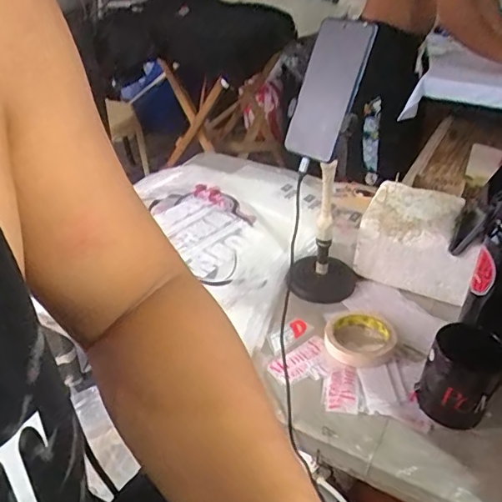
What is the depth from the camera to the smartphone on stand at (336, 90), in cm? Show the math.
Edges: (352, 20), (306, 157)
Actual size across the line of sight ≈ 17.9 cm
Apparent size = √((352 - 306)² + (157 - 20)²) = 145 px
Focal length ≈ 510 px
Distance = focal length · actual size / apparent size = 510 · 17.9 / 145 = 63.0 cm
